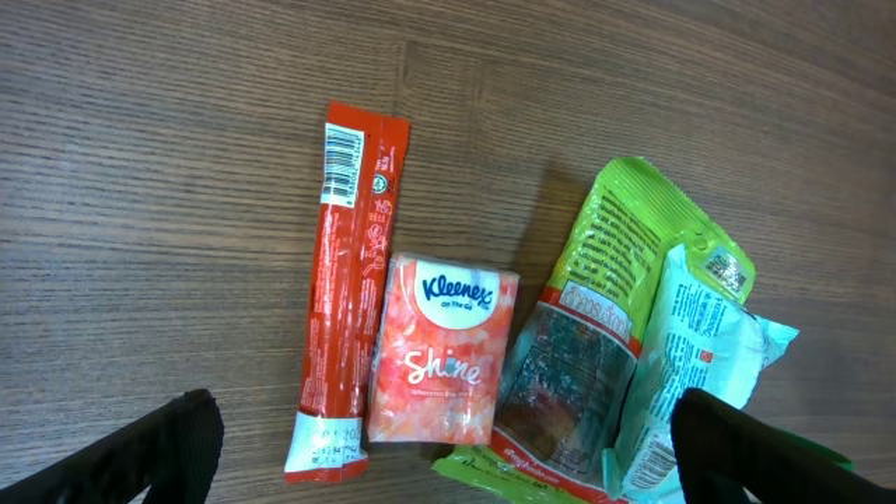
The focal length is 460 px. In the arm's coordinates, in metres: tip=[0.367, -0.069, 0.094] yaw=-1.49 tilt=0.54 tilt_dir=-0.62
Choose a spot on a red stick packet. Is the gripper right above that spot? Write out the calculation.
Red stick packet: at (350, 280)
Spot straight below the gripper: (363, 324)
Gap right in the image ~ -0.005 m
Gap up in the image ~ 0.017 m
Image right, in the arm's axes = (cos(yaw), sin(yaw)) = (cos(-1.49), sin(-1.49)) = (0.081, -0.997)
Image up, in the arm's axes = (-sin(yaw), cos(yaw)) = (0.997, 0.081)
Move = gap right * image right + gap up * image up = -0.005 * (0.081, -0.997) + 0.017 * (0.997, 0.081) = (0.017, 0.006) m
Target = tip + move = (0.367, -0.069) + (0.017, 0.006) = (0.384, -0.063) m
Length of the move = sqrt(0.017**2 + 0.006**2) = 0.018 m
Lined up (within 0.02 m)? 0.018 < 0.02, so yes
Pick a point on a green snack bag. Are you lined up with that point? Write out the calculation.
Green snack bag: at (602, 336)
Spot straight below the gripper: (363, 324)
Gap right in the image ~ 0.107 m
Gap up in the image ~ -0.011 m
Image right, in the arm's axes = (cos(yaw), sin(yaw)) = (cos(-1.49), sin(-1.49)) = (0.081, -0.997)
Image up, in the arm's axes = (-sin(yaw), cos(yaw)) = (0.997, 0.081)
Move = gap right * image right + gap up * image up = 0.107 * (0.081, -0.997) + (-0.011) * (0.997, 0.081) = (-0.002, -0.108) m
Target = tip + move = (0.367, -0.069) + (-0.002, -0.108) = (0.365, -0.177) m
Length of the move = sqrt((-0.002)**2 + (-0.108)**2) = 0.108 m
Lined up (within 0.02 m)? 0.108 >= 0.02, so no
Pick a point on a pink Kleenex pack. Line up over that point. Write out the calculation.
Pink Kleenex pack: at (441, 349)
Spot straight below the gripper: (363, 324)
Gap right in the image ~ 0.028 m
Gap up in the image ~ -0.009 m
Image right, in the arm's axes = (cos(yaw), sin(yaw)) = (cos(-1.49), sin(-1.49)) = (0.081, -0.997)
Image up, in the arm's axes = (-sin(yaw), cos(yaw)) = (0.997, 0.081)
Move = gap right * image right + gap up * image up = 0.028 * (0.081, -0.997) + (-0.009) * (0.997, 0.081) = (-0.007, -0.029) m
Target = tip + move = (0.367, -0.069) + (-0.007, -0.029) = (0.360, -0.098) m
Length of the move = sqrt((-0.007)**2 + (-0.029)**2) = 0.030 m
Lined up already (within 0.02 m)? 0.030 >= 0.02, so no
